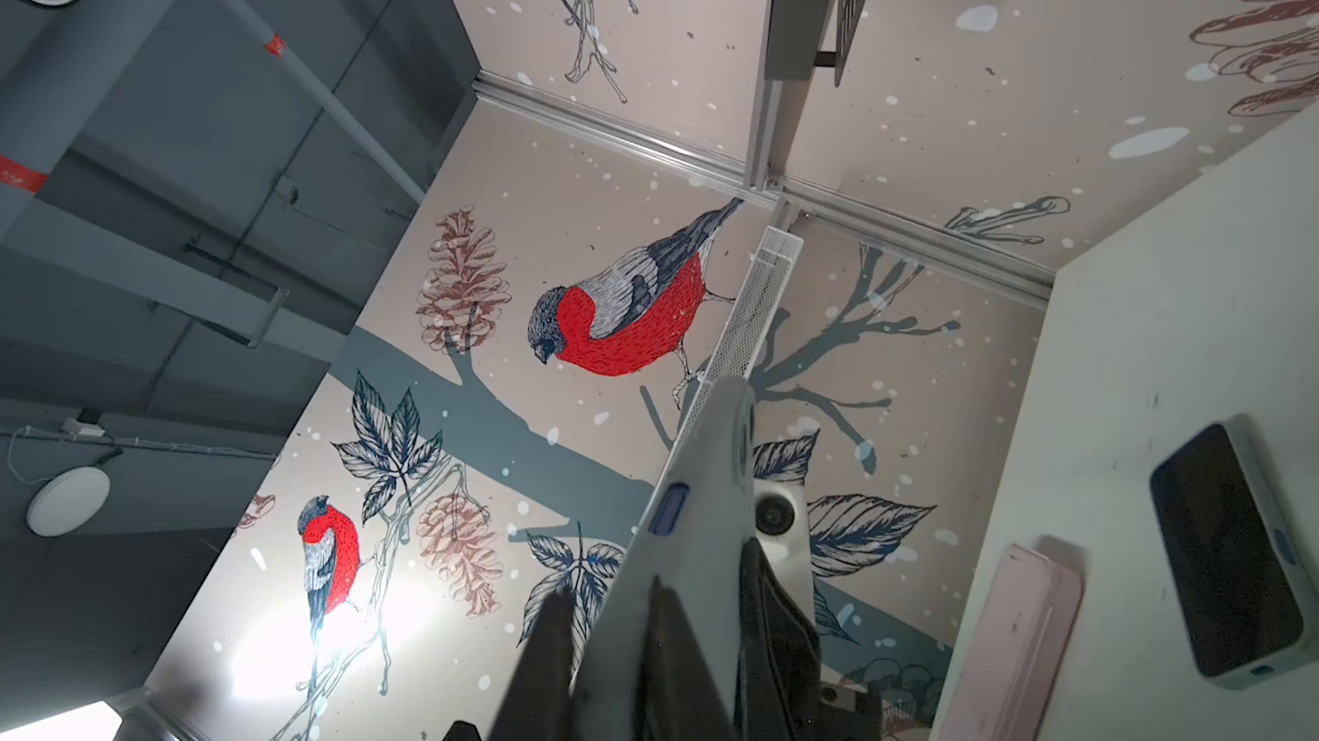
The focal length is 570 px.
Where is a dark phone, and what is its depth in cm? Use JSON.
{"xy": [1243, 621], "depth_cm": 32.4}
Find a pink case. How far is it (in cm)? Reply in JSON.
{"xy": [1017, 645], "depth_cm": 48.5}
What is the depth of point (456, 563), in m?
0.826
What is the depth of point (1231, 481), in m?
0.363
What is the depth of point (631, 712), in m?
0.074
